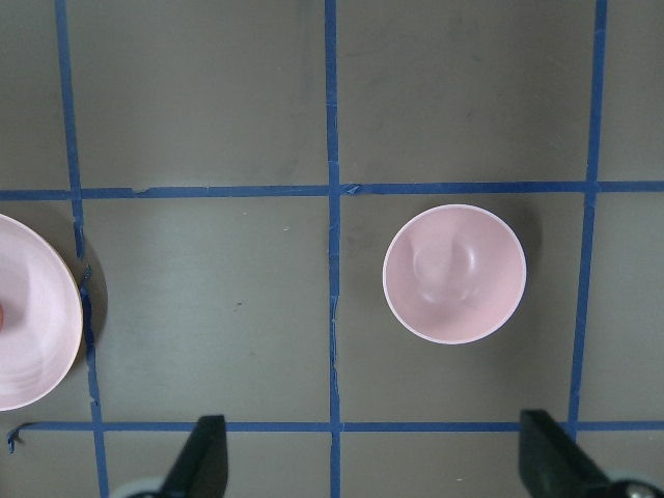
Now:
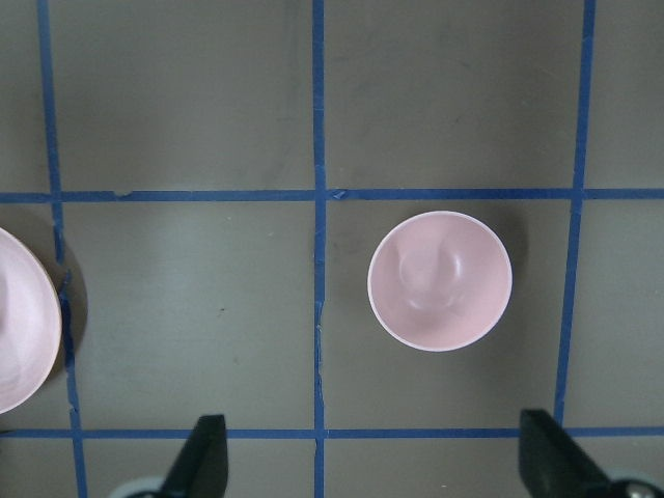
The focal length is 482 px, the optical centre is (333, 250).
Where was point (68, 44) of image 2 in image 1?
[88, 44]
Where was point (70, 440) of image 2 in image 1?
[91, 432]
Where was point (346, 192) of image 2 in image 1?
[359, 187]
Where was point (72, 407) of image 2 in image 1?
[93, 399]
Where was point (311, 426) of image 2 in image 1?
[327, 420]
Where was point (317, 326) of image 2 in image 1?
[332, 320]
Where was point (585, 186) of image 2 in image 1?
[599, 179]
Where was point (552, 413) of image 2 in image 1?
[565, 407]
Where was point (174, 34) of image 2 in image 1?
[190, 33]
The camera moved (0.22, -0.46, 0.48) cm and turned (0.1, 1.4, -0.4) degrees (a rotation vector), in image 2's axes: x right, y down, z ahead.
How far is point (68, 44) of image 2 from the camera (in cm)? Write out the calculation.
In image 1: (88, 44)
Lens distortion: small
Without the rotation = (88, 44) rotated by (-0.1, -1.4, 0.4) degrees = (75, 41)
Parallax in x = 75 − 68 = 7 px, too small to triangulate
Depth by eye ≈ 41.7 cm
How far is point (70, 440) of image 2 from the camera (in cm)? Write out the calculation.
In image 1: (91, 432)
Lens distortion: small
Without the rotation = (91, 432) rotated by (-0.1, -1.4, 0.4) degrees = (75, 434)
Parallax in y = 434 − 440 = -6 px, too small to triangulate
Depth by eye ≈ 47.9 cm
